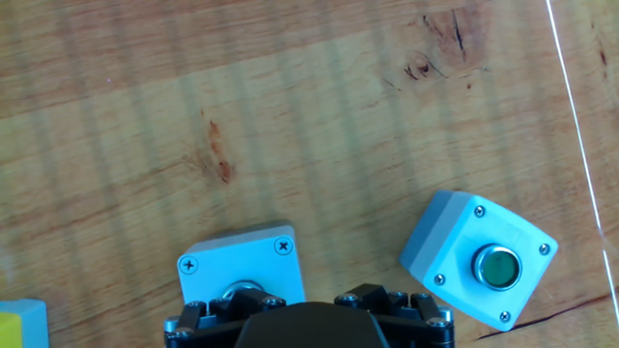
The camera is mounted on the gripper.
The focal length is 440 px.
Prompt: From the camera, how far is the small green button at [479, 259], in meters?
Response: approximately 0.287 meters

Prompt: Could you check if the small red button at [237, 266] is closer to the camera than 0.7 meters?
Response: yes

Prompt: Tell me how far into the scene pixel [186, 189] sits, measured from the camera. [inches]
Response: approximately 14.1 inches

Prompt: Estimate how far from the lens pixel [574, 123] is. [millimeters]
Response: approximately 372 millimeters

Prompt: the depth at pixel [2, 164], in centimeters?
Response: approximately 34.8 centimeters

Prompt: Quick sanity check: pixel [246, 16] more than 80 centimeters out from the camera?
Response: no

